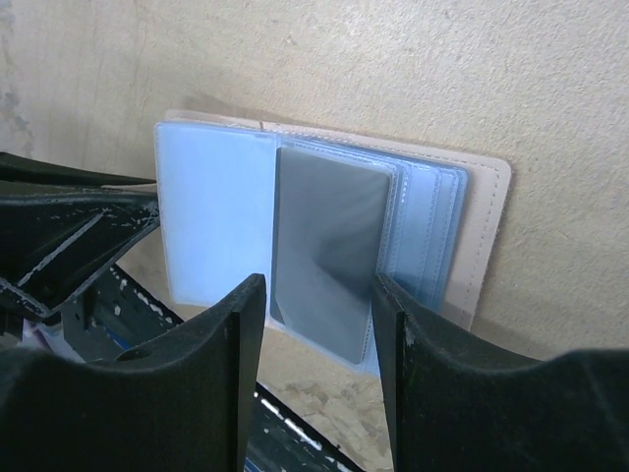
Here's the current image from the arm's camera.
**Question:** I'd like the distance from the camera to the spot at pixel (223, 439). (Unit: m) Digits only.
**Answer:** 0.086

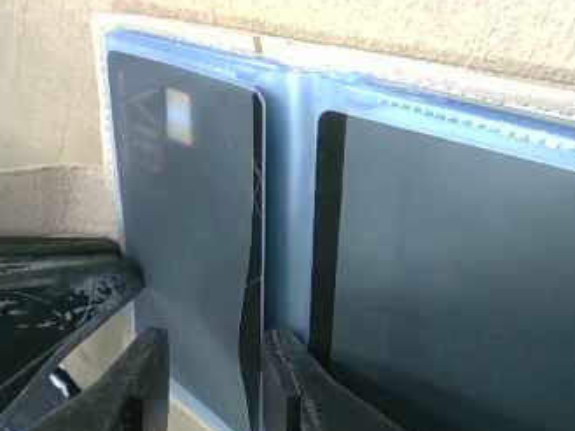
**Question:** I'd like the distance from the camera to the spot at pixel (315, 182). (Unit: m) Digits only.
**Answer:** 0.129

